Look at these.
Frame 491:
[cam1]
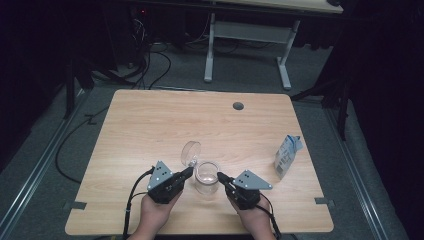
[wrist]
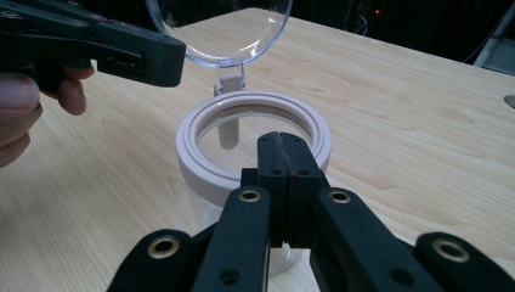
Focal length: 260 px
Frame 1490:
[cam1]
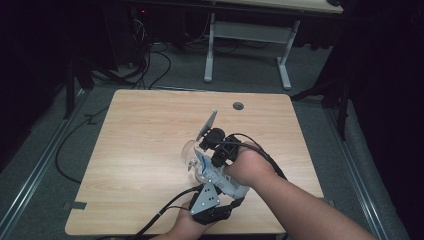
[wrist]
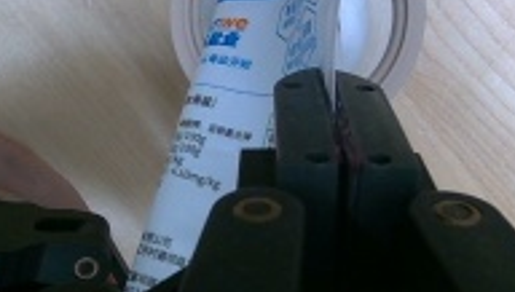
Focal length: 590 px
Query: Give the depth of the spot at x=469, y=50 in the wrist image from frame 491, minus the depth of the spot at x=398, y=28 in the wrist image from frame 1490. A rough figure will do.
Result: 121 centimetres
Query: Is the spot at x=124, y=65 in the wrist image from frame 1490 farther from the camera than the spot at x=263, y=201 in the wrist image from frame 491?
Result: Yes
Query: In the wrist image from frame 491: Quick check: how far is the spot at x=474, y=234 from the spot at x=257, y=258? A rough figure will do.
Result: ~22 centimetres
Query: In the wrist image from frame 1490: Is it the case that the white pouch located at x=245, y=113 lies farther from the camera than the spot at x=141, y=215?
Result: No
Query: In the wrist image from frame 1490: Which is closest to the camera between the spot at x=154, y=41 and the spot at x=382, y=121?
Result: The spot at x=382, y=121
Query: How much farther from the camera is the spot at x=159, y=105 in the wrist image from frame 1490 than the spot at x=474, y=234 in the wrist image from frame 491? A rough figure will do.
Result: 8 centimetres
